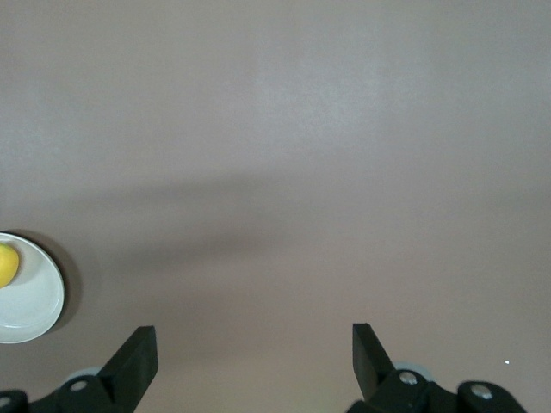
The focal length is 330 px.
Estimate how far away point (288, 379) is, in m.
0.62
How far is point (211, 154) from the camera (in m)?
0.54
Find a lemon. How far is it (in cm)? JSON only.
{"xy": [5, 264], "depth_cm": 51.4}
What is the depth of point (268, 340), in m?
0.60
